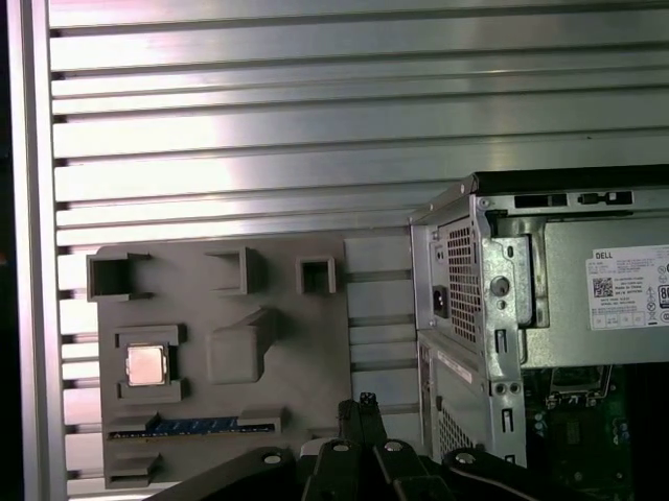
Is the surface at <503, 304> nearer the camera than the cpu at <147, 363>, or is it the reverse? The nearer one is the surface at <503, 304>.
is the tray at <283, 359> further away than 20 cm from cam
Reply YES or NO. YES
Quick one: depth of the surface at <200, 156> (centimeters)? It's roughly 38 cm from the lens.
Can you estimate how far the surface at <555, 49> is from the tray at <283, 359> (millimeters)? It's about 382 mm.
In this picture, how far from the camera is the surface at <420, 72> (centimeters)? Roughly 38 cm from the viewpoint.
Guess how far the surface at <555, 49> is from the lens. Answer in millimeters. Around 384 mm.
